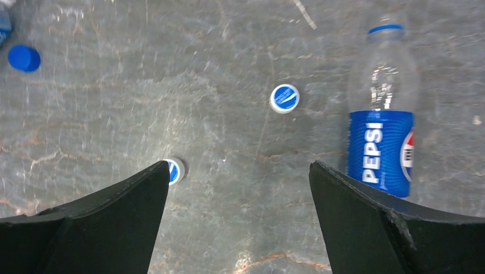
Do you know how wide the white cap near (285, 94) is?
3.1 cm
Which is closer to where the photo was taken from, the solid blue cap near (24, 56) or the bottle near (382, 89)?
the bottle
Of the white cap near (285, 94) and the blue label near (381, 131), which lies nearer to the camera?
the blue label
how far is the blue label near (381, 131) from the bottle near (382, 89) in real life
3.9 cm
